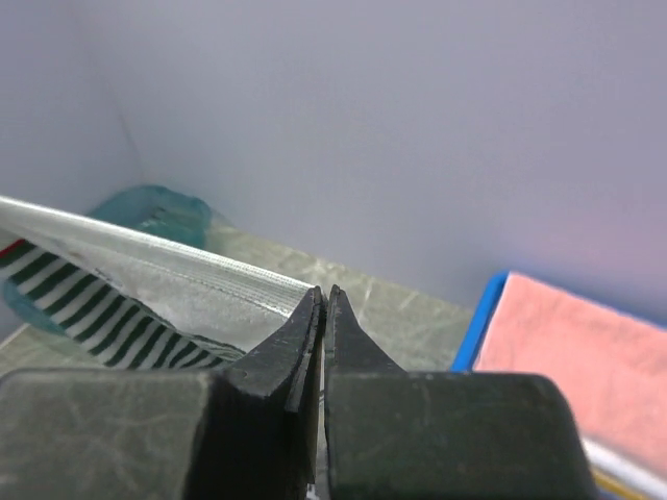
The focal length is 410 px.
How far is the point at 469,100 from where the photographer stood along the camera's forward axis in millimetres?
520

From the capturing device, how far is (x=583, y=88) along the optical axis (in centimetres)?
45.6

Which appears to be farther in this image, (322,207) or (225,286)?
(322,207)

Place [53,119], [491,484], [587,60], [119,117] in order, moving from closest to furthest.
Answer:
[491,484] < [587,60] < [53,119] < [119,117]

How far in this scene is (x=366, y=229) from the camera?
75.7 centimetres

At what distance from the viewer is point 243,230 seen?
3.029 ft

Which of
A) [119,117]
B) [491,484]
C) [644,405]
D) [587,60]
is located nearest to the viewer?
[491,484]

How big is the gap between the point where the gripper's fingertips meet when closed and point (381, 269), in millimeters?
665

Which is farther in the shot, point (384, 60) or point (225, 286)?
point (384, 60)

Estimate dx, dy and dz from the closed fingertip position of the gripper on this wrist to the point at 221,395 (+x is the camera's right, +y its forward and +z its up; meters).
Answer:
(-0.005, -0.114, 0.006)

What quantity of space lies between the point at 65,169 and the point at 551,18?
0.85m

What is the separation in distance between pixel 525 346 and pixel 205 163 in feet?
2.20

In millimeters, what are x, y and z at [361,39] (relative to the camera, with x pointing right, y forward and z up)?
(25, 528, 272)

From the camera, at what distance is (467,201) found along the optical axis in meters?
0.62

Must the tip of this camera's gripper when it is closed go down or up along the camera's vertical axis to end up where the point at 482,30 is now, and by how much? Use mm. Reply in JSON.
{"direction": "up", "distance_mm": 267}

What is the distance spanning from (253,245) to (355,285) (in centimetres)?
25.2

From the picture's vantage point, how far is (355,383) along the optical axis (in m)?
0.03

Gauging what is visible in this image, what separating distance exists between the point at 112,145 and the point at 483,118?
754 millimetres

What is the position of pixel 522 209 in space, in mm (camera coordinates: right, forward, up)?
(262, 589, 55)

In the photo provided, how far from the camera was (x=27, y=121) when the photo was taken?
70.4cm

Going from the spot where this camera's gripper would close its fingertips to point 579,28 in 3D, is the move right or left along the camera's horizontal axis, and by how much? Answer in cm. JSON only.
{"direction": "right", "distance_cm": 25.4}

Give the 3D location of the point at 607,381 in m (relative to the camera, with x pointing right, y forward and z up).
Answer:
(0.355, 0.542, -0.179)

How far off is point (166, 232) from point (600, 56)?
0.85m

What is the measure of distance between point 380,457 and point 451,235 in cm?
67.5

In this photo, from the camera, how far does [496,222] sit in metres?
0.62

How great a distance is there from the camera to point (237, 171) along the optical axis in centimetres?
80.3
